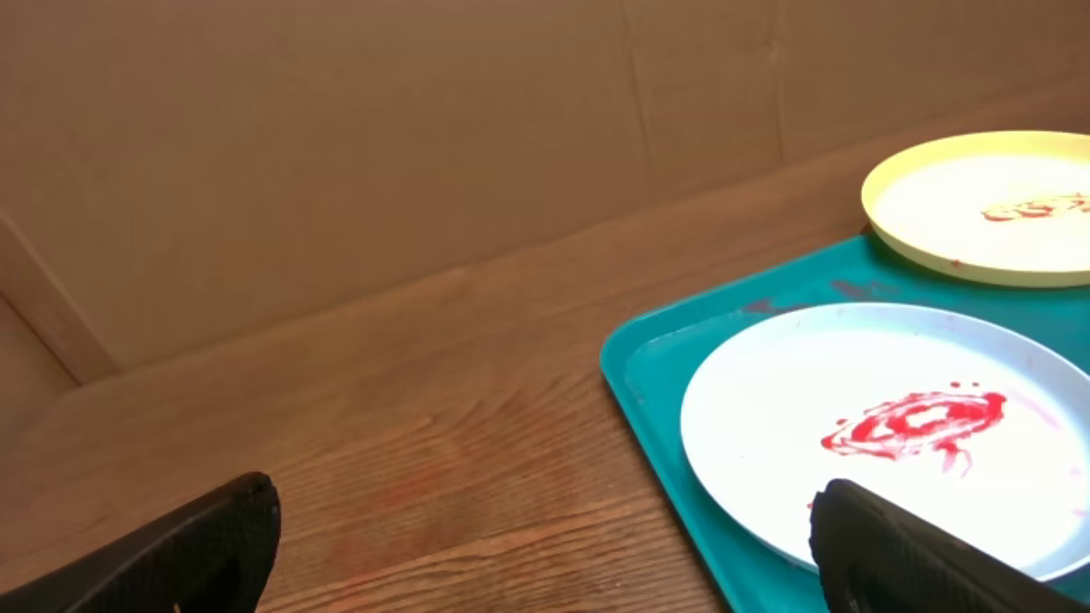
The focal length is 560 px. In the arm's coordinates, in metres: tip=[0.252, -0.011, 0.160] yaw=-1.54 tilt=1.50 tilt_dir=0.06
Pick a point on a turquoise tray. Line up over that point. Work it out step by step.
Turquoise tray: at (659, 346)
Where the gripper would land: below the image
Gap right in the image ≈ 0.039 m
Gap up in the image ≈ 0.262 m
Image right, in the arm's axes = (cos(yaw), sin(yaw)) = (cos(-1.54), sin(-1.54)) = (0.031, -1.000)
Image up, in the arm's axes = (-sin(yaw), cos(yaw)) = (1.000, 0.031)
Move = gap right * image right + gap up * image up = 0.039 * (0.031, -1.000) + 0.262 * (1.000, 0.031) = (0.263, -0.031) m
Goal = tip + move = (0.252, -0.011) + (0.263, -0.031) = (0.515, -0.042) m
Length of the move = sqrt(0.263^2 + (-0.031)^2) = 0.265 m
Lined up before moving (within 0.02 m)? 0.265 >= 0.02, so no
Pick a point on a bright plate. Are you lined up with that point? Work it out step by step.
Bright plate: at (789, 383)
Where the gripper would land: below the image
Gap right in the image ≈ 0.105 m
Gap up in the image ≈ 0.193 m
Image right, in the arm's axes = (cos(yaw), sin(yaw)) = (cos(-1.54), sin(-1.54)) = (0.031, -1.000)
Image up, in the arm's axes = (-sin(yaw), cos(yaw)) = (1.000, 0.031)
Move = gap right * image right + gap up * image up = 0.105 * (0.031, -1.000) + 0.193 * (1.000, 0.031) = (0.196, -0.099) m
Goal = tip + move = (0.252, -0.011) + (0.196, -0.099) = (0.448, -0.110) m
Length of the move = sqrt(0.196^2 + (-0.099)^2) = 0.220 m
Lined up (within 0.02 m)? 0.220 >= 0.02, so no
